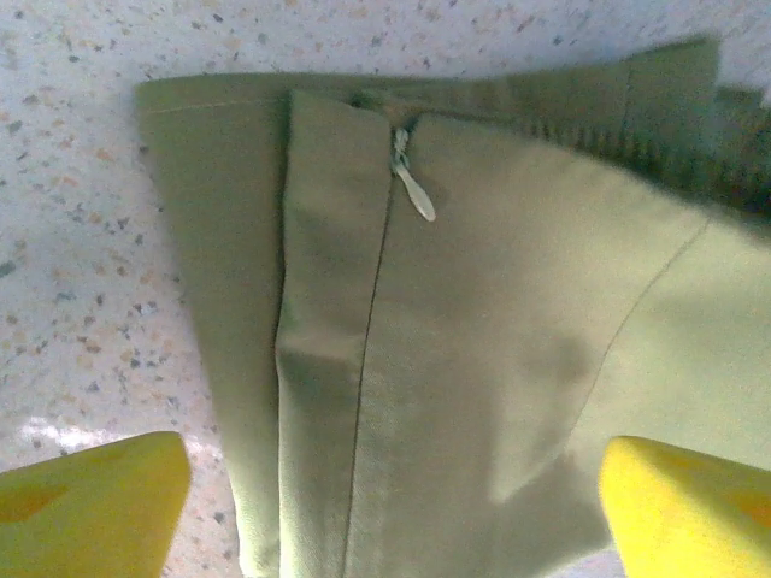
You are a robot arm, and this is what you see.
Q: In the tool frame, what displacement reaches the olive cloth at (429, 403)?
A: 0.011m right, 0.023m down and 0.043m forward
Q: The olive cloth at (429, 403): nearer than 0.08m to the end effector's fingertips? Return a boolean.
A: True
